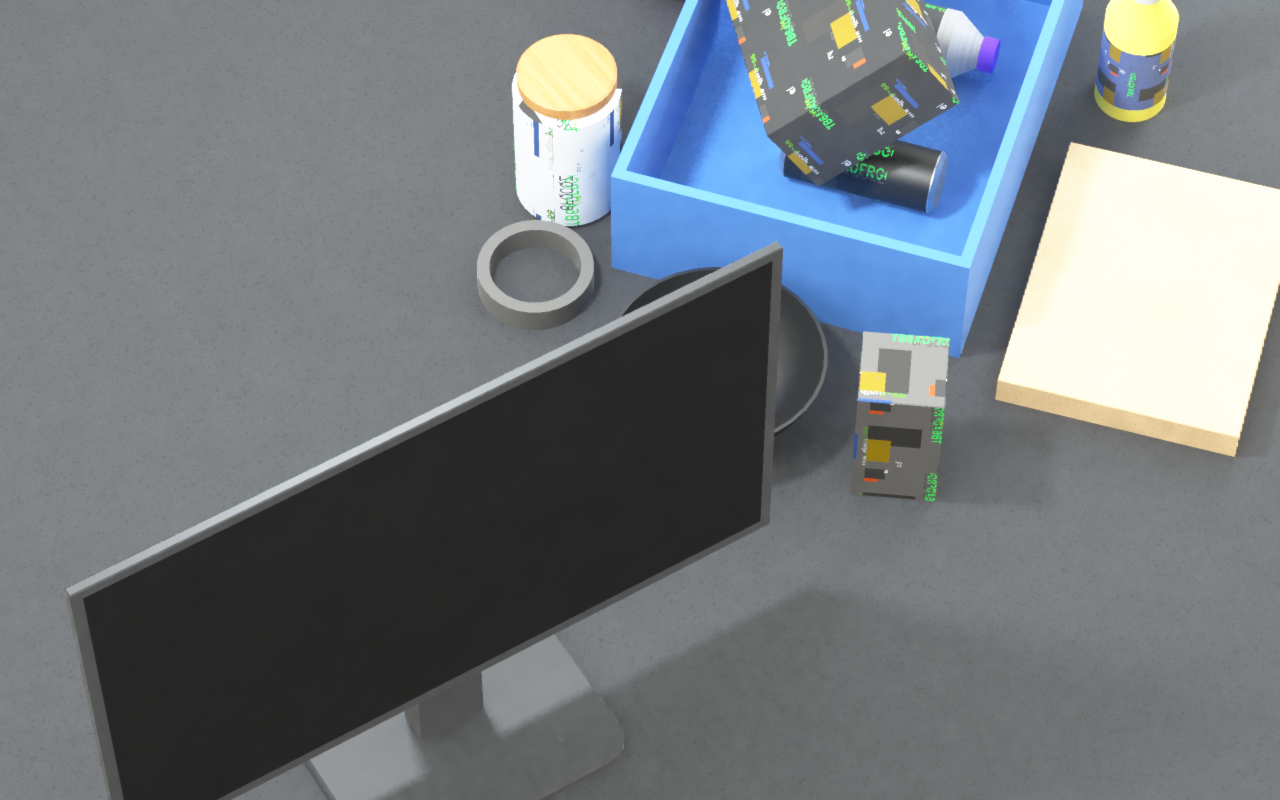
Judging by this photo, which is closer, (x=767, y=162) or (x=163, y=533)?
(x=163, y=533)

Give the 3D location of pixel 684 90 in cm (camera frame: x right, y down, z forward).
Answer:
(3.8, -26.2, 340.0)

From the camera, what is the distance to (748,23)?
3.33m

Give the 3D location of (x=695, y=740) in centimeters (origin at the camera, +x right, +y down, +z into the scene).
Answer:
(4.2, 26.0, 307.6)

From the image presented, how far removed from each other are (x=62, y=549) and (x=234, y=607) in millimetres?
451

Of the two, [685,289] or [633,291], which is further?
[633,291]

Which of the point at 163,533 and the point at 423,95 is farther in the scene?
the point at 423,95

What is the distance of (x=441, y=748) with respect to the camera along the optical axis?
10.038 ft

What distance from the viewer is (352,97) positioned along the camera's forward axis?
3.45m

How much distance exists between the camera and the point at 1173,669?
311.4 centimetres

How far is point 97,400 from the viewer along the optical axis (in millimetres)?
3262

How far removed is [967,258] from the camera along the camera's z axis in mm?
3197

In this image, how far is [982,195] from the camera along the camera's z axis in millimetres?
3384

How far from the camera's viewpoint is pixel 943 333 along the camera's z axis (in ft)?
10.72

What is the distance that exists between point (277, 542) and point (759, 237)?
0.66 m

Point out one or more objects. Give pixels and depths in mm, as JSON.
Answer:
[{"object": "box", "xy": [900, 415], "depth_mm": 3115}]

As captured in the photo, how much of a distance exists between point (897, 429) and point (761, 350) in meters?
0.26

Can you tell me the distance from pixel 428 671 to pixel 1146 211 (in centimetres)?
77.3
